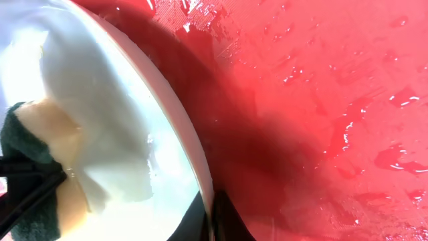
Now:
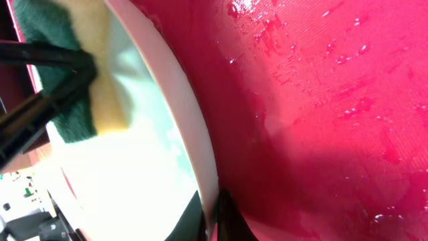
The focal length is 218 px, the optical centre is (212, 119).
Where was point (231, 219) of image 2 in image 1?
on the gripper
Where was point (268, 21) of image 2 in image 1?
[215, 12]
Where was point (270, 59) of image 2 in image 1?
[221, 44]
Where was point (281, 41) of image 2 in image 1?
[228, 28]
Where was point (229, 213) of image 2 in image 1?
on the gripper
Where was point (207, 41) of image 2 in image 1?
[163, 33]
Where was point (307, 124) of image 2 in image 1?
[257, 95]
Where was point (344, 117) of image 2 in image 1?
[283, 84]
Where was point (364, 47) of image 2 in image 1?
[289, 26]
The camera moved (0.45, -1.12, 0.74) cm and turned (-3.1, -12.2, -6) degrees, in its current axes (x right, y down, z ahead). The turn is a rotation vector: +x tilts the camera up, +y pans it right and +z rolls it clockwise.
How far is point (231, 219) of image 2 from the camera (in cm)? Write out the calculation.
Same point in image 1: it moves with the camera, so can't triangulate
Depth ≈ 6.6 cm
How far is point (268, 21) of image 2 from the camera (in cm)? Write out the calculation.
Same point in image 1: (215, 12)
Lens distortion: small
With the camera's turn undone = (215, 12) rotated by (3.1, 12.2, 6) degrees = (276, -3)
Disparity in y = -3 - 21 = -24 px
Pixels from centre = -3 - 119 = -122 px
Depth = (focal length · move down - pixels from centre · move ahead) / disparity = (218 · (-1.12) - (-122) · 0.74) / (-24) = (-244.16 - (-90.28)) / (-24) = -153.88 / (-24) = 6.4 cm
